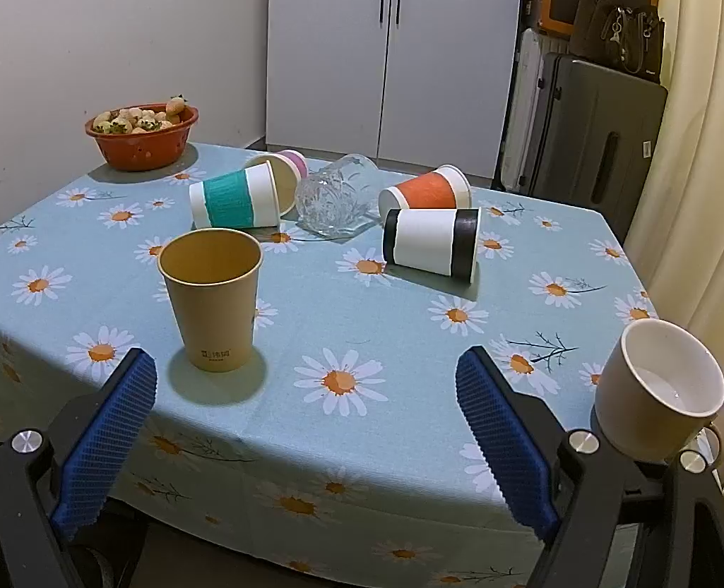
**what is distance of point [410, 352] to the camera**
34.4 cm

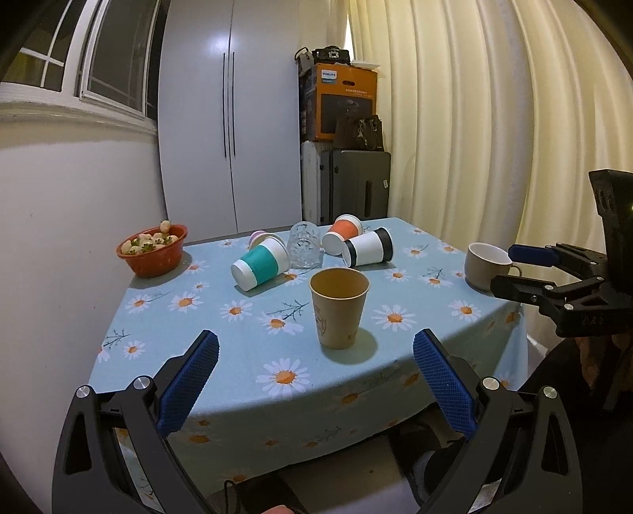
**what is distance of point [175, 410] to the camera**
6.4 cm

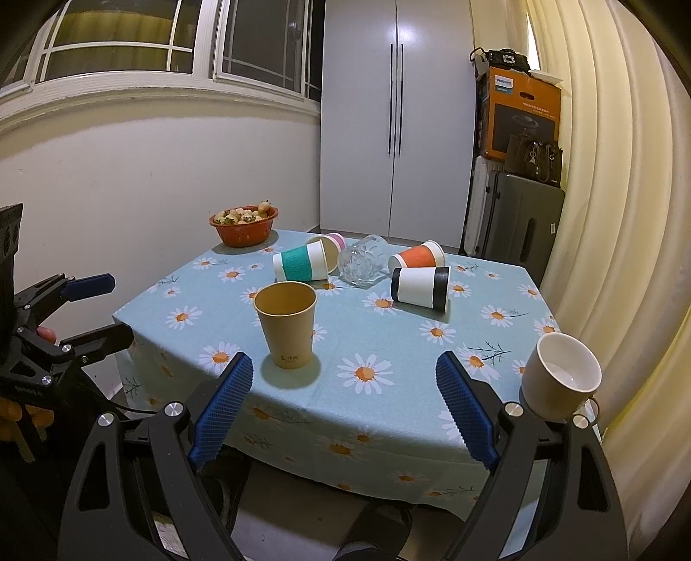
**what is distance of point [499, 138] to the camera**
104.0 cm

